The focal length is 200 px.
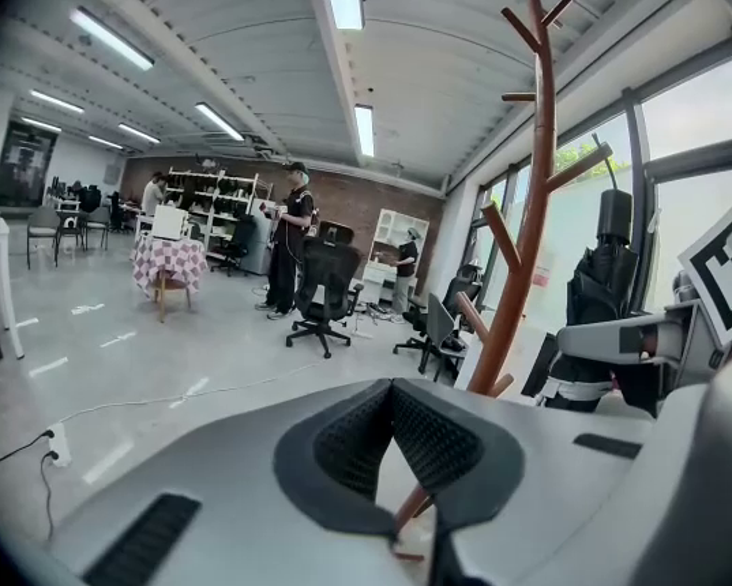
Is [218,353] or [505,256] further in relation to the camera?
[218,353]

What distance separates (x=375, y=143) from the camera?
118.29 inches

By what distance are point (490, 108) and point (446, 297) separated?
213.3cm

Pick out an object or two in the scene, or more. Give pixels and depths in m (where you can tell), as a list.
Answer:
- umbrella [605,273]
- coat stand [537,205]: 0.187 m

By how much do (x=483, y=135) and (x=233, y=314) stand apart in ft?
12.199

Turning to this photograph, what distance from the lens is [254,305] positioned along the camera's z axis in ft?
8.177

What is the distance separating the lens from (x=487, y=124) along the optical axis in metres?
1.745

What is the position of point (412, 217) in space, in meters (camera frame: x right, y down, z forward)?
(0.916, -1.525, 3.893)

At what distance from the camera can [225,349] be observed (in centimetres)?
151.7

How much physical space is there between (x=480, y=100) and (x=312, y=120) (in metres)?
2.510

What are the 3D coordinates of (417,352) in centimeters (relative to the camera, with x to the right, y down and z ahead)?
(60.7, 71.5, 236.4)

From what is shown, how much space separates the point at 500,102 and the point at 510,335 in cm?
256.5

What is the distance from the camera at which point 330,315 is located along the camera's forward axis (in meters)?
1.746

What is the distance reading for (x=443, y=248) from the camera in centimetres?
346.6

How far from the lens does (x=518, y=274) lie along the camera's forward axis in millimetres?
204

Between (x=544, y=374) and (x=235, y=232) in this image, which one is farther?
(x=235, y=232)

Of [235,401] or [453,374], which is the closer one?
[235,401]

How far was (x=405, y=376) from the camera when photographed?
1.791 m
